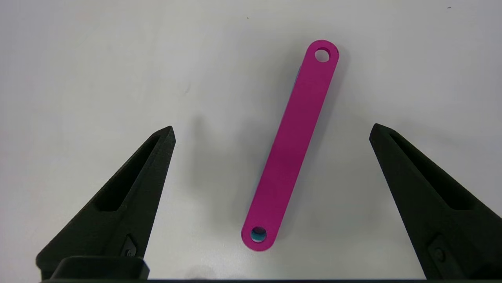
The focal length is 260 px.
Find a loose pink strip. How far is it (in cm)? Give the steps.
Location: (292, 146)
Endpoints: (253, 250), (328, 41)
Apparent span = √((328 − 253)² + (250 − 41)²) = 222 px
Real span ≈ 13.2 cm
Distance = focal length × real span / apparent span = 260 × 13.2 / 222 = 15.5 cm
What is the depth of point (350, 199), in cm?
15.9
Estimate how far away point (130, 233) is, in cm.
8.1
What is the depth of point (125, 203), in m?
0.080
